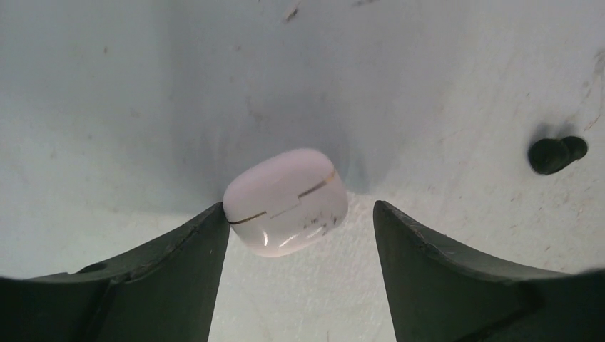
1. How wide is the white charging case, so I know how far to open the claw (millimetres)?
55 millimetres.
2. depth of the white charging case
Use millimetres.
135 millimetres.
